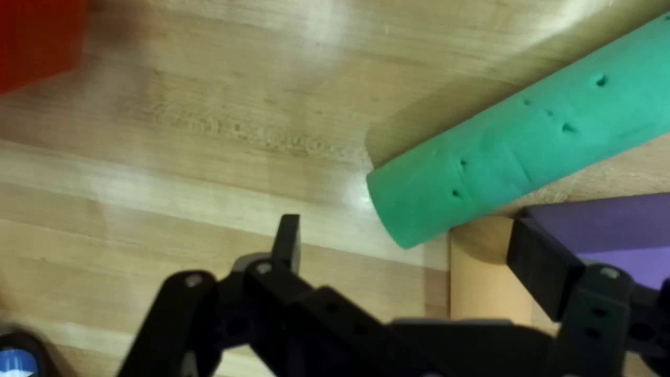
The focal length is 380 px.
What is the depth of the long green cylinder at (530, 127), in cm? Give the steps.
True size ≈ 3.4 cm
Edges: (513, 95), (558, 178)
Apparent size = √((558 − 513)² + (178 − 95)²) = 94 px
Depth = focal length × true size ÷ apparent size = 380 × 3.4 ÷ 94 = 13.7 cm
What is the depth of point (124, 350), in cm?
26.3
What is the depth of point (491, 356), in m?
0.084
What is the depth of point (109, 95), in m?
0.174
